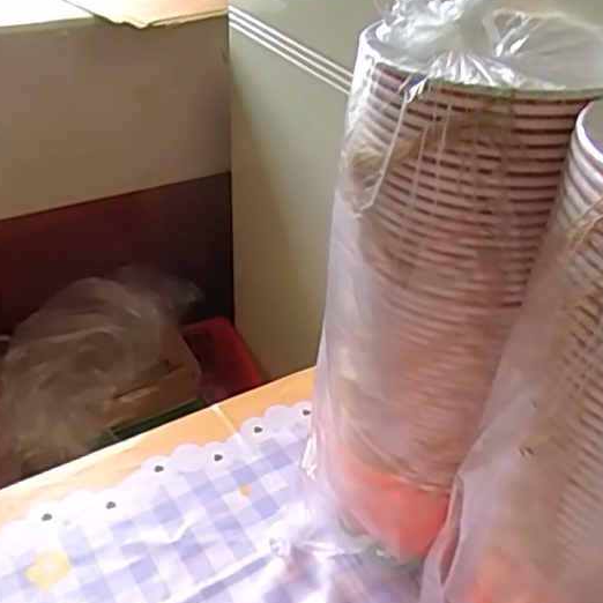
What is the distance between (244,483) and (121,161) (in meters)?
0.699

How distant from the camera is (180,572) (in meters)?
0.619

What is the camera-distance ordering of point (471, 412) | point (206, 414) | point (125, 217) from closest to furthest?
point (471, 412) → point (206, 414) → point (125, 217)

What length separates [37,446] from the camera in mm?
880

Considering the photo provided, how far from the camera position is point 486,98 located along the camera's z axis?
377 millimetres

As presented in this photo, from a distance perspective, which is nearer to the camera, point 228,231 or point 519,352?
point 519,352

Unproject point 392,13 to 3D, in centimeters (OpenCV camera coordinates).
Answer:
(5.9, -18.9, 45.1)

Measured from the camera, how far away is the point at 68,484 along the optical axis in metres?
0.686

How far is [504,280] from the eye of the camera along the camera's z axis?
0.431 meters

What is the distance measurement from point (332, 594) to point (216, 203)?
776 millimetres

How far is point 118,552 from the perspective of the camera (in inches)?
24.84

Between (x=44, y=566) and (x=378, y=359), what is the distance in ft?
1.154

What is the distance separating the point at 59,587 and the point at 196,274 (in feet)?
2.241

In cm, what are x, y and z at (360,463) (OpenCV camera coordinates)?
(4.7, 12.8, 55.9)

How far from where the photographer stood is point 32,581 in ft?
1.972

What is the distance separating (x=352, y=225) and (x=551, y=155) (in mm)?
128

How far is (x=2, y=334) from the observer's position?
110.2 cm

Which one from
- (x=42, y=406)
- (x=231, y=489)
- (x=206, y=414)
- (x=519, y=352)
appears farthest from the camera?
(x=42, y=406)

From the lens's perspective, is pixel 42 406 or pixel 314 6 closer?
pixel 42 406

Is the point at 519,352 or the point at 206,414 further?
the point at 206,414

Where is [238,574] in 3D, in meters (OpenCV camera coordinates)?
(-0.055, 0.237, 0.622)

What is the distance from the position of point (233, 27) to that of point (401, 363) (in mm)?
734

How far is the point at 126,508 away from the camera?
2.184 feet
